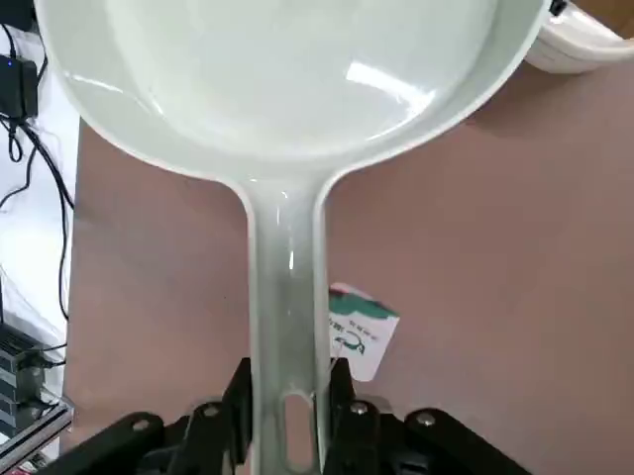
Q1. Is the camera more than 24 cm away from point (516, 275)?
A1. Yes.

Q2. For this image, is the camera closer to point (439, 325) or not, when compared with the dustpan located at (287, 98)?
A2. No.

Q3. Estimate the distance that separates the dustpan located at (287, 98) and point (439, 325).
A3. My estimate is 34.0 cm.

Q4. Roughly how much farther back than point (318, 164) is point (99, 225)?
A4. 42.8 cm.

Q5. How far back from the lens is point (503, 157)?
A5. Estimated at 37.2 cm.

